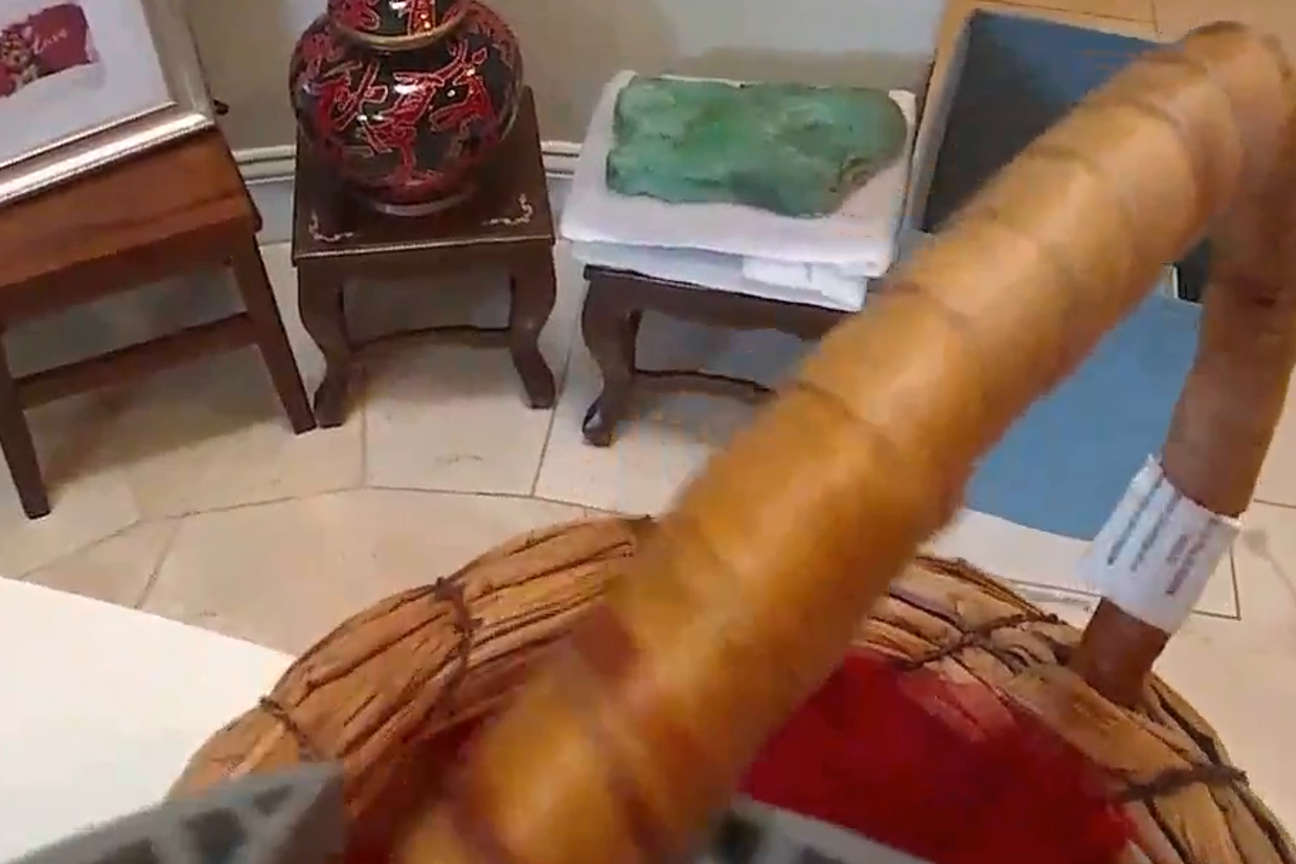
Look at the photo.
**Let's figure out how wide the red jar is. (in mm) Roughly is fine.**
200 mm

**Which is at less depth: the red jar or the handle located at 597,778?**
The handle

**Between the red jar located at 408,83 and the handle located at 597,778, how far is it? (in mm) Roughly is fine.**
1157 mm

